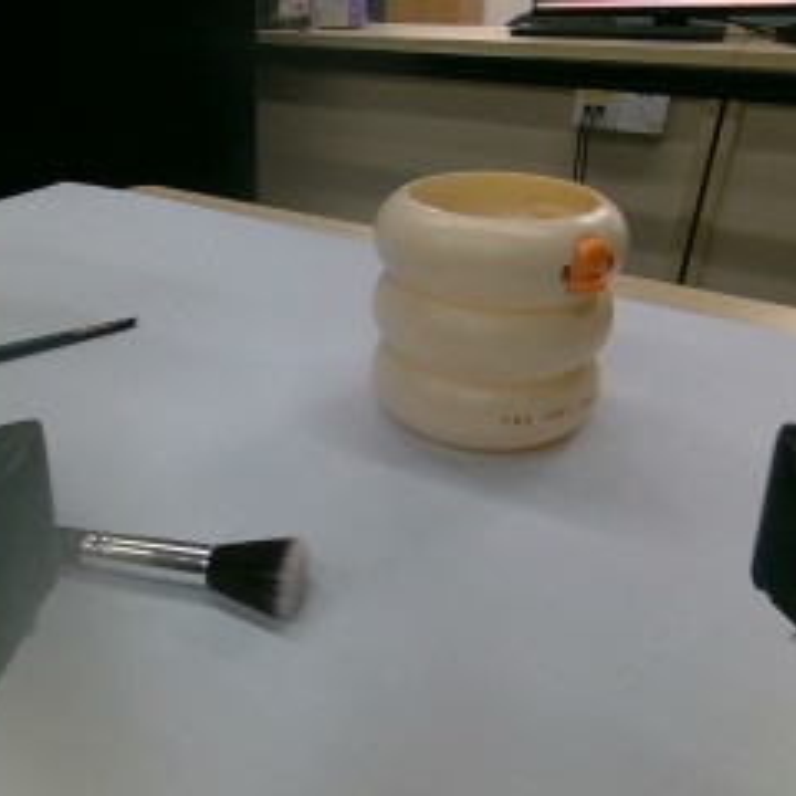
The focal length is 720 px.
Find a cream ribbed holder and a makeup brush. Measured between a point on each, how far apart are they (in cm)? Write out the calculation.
Cream ribbed holder: at (502, 243), depth ≈ 25.9 cm
Makeup brush: at (253, 572), depth ≈ 22.5 cm
Gap in the image plane ≈ 13.9 cm
Depth gap = 25.9 - 22.5 = 3.4 cm
Distance = sqrt(gap in the image plane^2 + depth gap^2) = sqrt(13.9^2 + 3.4^2) = 14.3 cm
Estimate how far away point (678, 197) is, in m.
1.433
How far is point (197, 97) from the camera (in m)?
1.298
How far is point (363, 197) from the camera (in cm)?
177.9
